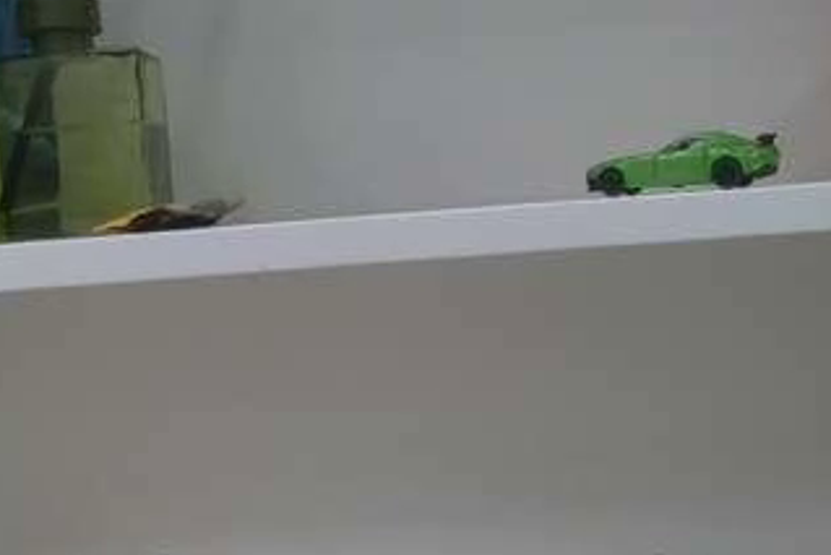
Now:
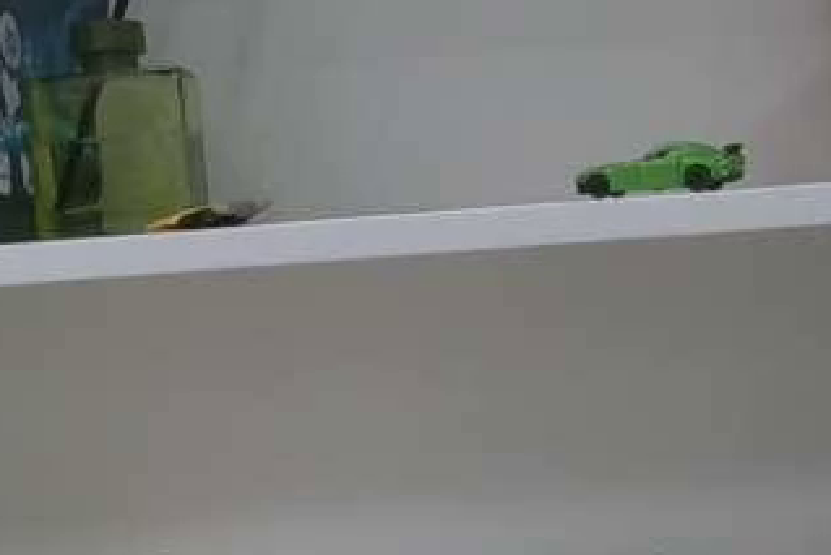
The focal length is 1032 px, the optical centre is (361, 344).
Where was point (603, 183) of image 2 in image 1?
[617, 179]
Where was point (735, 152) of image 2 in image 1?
[769, 143]
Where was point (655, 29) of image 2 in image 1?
[669, 10]
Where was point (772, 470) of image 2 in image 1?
[796, 494]
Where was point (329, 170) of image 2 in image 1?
[311, 165]
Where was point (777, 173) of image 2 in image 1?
[812, 169]
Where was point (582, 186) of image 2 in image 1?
[594, 182]
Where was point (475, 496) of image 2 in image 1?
[471, 523]
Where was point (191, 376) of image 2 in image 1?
[159, 392]
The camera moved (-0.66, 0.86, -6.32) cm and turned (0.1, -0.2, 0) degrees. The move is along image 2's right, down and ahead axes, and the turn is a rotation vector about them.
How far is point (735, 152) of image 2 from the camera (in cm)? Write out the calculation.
Match in image 1: (769, 143)
Lens distortion: small
With the camera's turn undone = (769, 143) rotated by (-0.1, 0.2, 0) degrees = (773, 145)
Disparity in x = 773 - 735 = 38 px
Pixels from centre = 773 - 361 = 412 px
Depth = (focal length × move right - pixels from centre × move ahead) / disparity = (1032 × (-0.66) - 412 × (-6.32)) / 38 = (-681.12 - (-2603.84)) / 38 = 1922.72 / 38 = 50.6 cm
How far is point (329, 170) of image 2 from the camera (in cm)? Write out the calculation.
Match in image 1: (311, 165)
Lens distortion: small
With the camera's turn undone = (311, 165) rotated by (-0.1, 0.2, 0) degrees = (315, 167)
Disparity in x = 315 - 329 = -14 px
Pixels from centre = 315 - 361 = -46 px
Depth = (focal length × move right - pixels from centre × move ahead) / disparity = (1032 × (-0.66) - (-46) × (-6.32)) / (-14) = (-681.12 - 290.72) / (-14) = -971.84 / (-14) = 69.4 cm
